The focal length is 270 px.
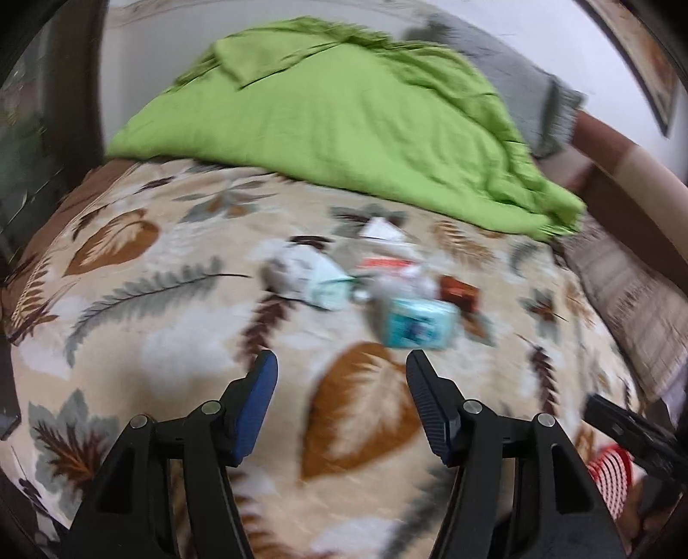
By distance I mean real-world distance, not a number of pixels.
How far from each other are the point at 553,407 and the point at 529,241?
49.7 centimetres

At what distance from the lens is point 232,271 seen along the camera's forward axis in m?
0.286

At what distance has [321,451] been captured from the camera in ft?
0.607

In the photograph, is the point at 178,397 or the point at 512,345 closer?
the point at 178,397

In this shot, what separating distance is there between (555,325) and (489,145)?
50.9 centimetres

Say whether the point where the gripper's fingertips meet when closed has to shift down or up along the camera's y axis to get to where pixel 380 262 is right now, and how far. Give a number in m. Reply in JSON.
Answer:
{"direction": "up", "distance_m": 0.063}

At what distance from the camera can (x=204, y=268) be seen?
280 millimetres

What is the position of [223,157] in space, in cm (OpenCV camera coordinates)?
(-23.3, -25.2, 43.6)

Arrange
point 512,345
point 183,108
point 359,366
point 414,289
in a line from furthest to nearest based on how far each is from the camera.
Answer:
point 183,108 → point 512,345 → point 414,289 → point 359,366

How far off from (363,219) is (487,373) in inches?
12.41

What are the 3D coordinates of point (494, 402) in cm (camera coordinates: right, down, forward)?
(17.5, 13.4, 24.7)

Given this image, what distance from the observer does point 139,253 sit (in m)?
0.271

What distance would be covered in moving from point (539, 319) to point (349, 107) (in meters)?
0.568

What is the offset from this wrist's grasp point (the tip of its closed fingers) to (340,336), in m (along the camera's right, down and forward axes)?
(-0.002, 0.018, 0.144)

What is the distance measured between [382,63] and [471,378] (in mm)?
795

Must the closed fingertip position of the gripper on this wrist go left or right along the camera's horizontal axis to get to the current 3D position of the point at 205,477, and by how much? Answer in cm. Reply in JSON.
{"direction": "left", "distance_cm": 3.3}

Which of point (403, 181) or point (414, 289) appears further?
point (403, 181)

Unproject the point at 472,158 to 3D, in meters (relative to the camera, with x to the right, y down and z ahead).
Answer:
(0.343, -0.337, 0.581)

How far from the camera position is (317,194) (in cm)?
46.9

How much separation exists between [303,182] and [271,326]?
334 millimetres

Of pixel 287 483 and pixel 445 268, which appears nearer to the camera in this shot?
pixel 287 483

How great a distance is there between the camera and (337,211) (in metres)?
0.443

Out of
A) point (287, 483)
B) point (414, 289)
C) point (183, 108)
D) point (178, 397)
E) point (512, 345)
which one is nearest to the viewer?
point (287, 483)

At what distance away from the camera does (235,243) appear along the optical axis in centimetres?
31.0

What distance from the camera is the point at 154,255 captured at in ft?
0.913

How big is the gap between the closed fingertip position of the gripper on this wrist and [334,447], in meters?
0.115

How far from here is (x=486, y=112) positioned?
55.4cm
